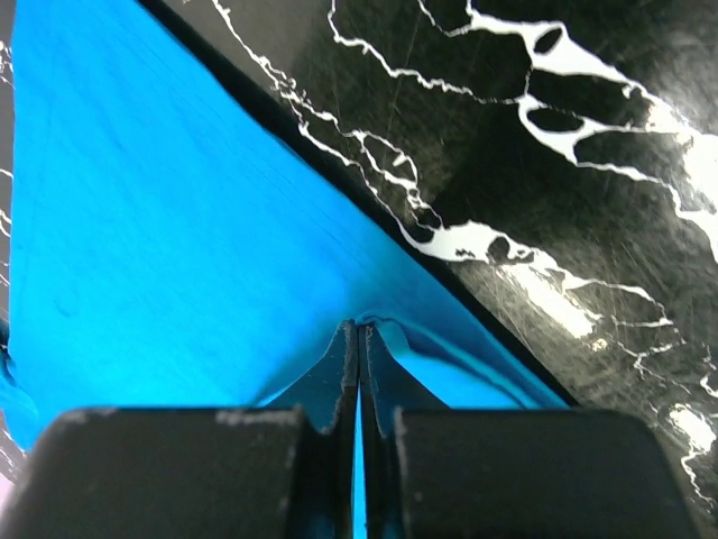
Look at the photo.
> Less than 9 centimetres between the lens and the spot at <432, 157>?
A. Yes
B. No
B
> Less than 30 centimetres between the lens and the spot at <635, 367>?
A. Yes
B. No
A
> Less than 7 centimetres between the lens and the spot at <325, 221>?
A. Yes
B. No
B
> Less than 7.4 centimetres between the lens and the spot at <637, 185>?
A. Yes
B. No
B
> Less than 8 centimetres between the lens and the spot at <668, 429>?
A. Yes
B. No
B
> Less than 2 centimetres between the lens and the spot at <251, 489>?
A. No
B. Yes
A
